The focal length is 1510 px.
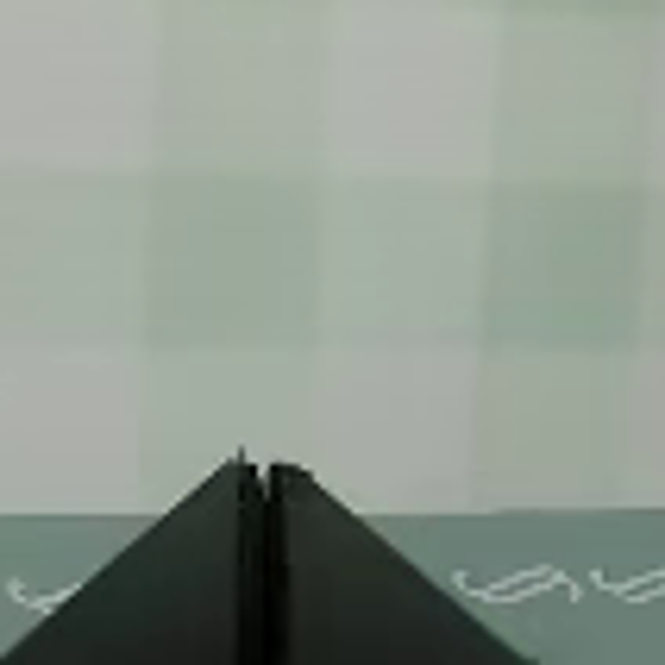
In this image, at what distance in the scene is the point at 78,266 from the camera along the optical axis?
327mm

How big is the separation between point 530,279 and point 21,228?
11.6cm

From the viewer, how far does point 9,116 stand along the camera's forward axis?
31.7cm

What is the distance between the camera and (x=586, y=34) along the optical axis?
0.34 metres

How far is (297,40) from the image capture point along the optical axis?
32.7 centimetres

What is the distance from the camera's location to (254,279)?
1.101 ft

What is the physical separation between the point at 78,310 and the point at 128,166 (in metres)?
0.03

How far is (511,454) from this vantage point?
0.36 meters

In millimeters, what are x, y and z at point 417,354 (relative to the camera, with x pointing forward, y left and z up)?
(347, -19, -5)

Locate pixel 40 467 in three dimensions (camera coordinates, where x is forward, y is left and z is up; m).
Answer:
(0.334, 0.065, -0.030)

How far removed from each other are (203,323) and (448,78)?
0.253 feet

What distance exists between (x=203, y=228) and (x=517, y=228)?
0.07m

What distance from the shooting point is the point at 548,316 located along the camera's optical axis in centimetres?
35.2

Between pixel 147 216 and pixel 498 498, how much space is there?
4.21 inches

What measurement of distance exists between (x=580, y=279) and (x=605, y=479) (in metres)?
0.05

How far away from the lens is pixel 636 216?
1.153ft

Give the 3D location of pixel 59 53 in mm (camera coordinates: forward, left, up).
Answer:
(317, 58, 59)

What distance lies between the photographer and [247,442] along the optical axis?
34.3cm
